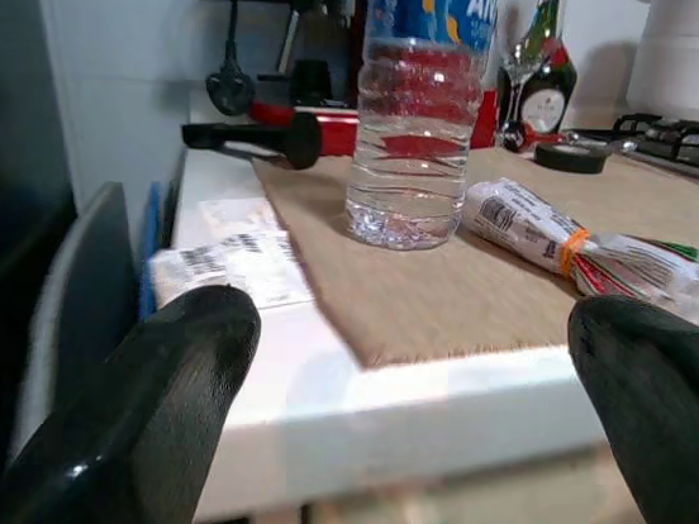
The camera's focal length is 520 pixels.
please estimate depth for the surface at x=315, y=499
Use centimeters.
About 17.1 centimeters from the camera.
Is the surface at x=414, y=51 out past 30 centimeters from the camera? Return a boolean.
false
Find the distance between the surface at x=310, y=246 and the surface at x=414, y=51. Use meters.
That's roughly 0.108 meters.
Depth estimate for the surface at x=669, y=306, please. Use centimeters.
That's 20.2 centimeters.
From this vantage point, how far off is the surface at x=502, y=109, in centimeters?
It's roughly 65.5 centimeters from the lens.
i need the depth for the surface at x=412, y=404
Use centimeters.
Maybe 16.4 centimeters.
